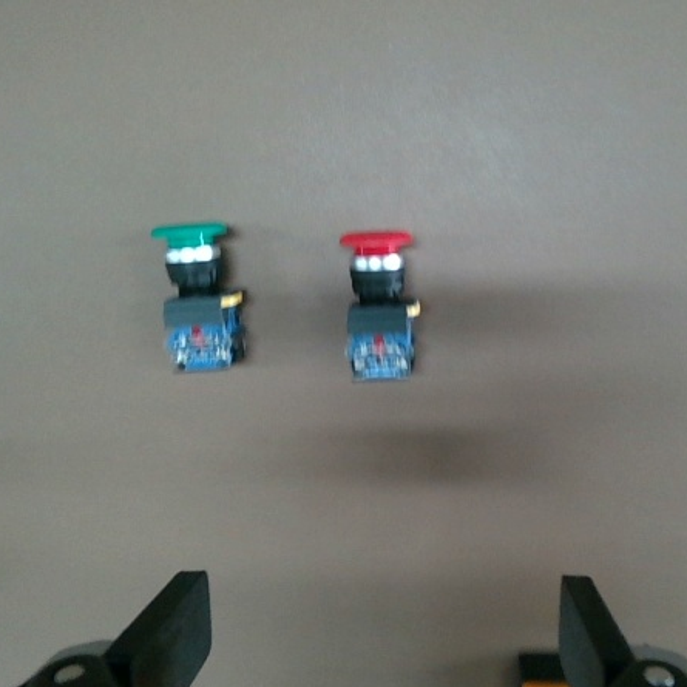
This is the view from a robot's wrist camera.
[request] My fingers vs the small red cap: how far apart, left to right, in cm?
[reply] left: 2.0
[request] Along the gripper frame's vertical axis, how far is the small red cap from where the gripper points, in cm?
[reply] up: 10.9
[request] How far is it, along the gripper's heading, from the fingertips to the small red cap, in cm? Just the number.
[reply] 16.0
